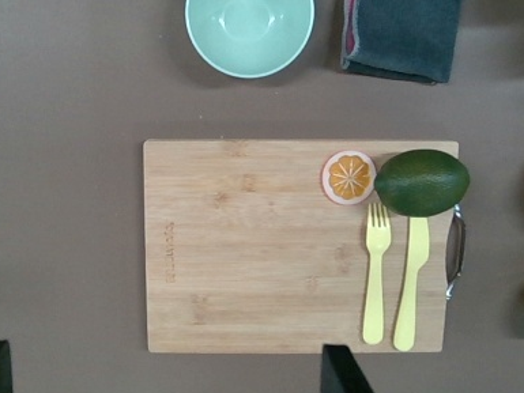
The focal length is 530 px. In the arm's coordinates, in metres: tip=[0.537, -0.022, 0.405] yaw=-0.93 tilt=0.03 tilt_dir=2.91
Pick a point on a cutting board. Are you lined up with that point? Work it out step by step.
Cutting board: at (244, 245)
Spot straight below the gripper: (199, 172)
Gap right in the image ≈ 0.047 m
Gap up in the image ≈ -0.080 m
Image right, in the arm's axes = (cos(yaw), sin(yaw)) = (cos(-0.93), sin(-0.93)) = (0.598, -0.802)
Image up, in the arm's axes = (-sin(yaw), cos(yaw)) = (0.802, 0.598)
Move = gap right × image right + gap up × image up = 0.047 × (0.598, -0.802) + (-0.080) × (0.802, 0.598) = (-0.036, -0.086) m
Target = tip + move = (0.537, -0.022) + (-0.036, -0.086) = (0.501, -0.108) m
Length of the move = √((-0.036)² + (-0.086)²) = 0.093 m
Lined up (within 0.02 m)? 0.093 ≥ 0.02, so no
